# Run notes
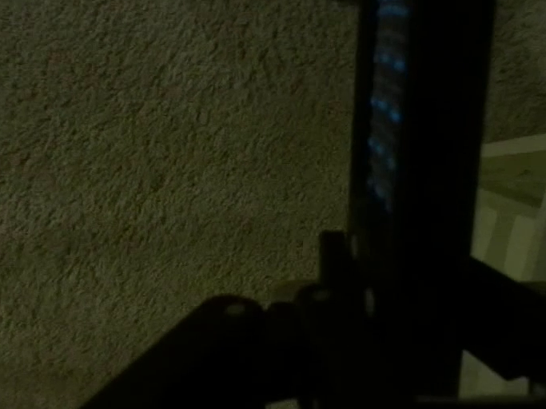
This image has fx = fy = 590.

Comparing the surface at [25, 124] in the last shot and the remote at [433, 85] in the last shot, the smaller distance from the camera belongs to the remote at [433, 85] in the last shot.
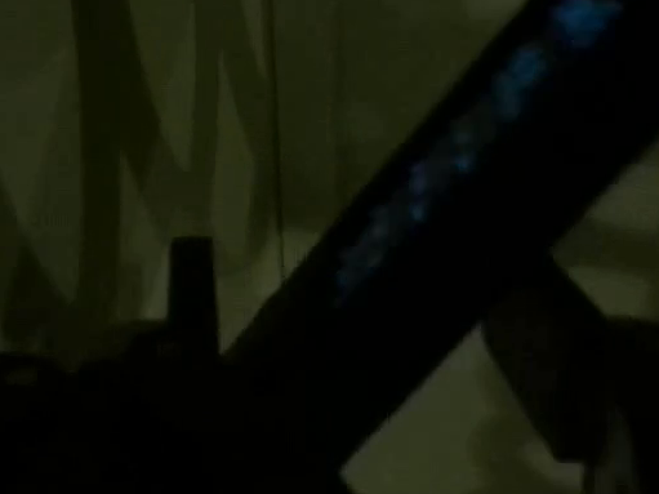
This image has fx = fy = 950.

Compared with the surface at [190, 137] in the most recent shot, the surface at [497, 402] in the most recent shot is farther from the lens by 5.0 inches.
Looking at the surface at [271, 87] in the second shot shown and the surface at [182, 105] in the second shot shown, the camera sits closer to the surface at [182, 105] in the second shot shown.
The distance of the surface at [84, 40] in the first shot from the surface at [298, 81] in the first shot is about 10.5 inches.
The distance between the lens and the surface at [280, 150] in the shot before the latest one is 28.9 inches.
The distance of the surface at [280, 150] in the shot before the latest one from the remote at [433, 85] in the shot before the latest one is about 24.5 inches.
